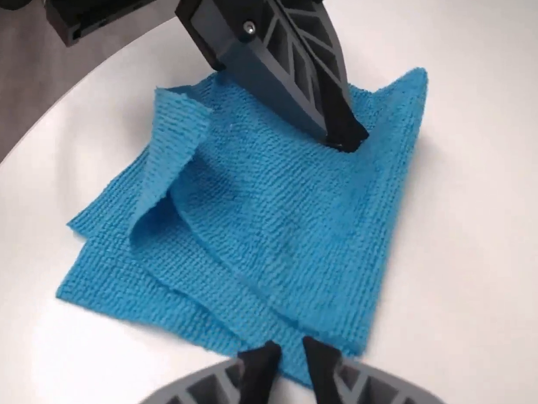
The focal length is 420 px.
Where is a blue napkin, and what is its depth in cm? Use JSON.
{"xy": [244, 233], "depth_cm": 15.2}
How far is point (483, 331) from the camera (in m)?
0.140
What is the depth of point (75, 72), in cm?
168.8
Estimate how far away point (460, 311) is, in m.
0.145
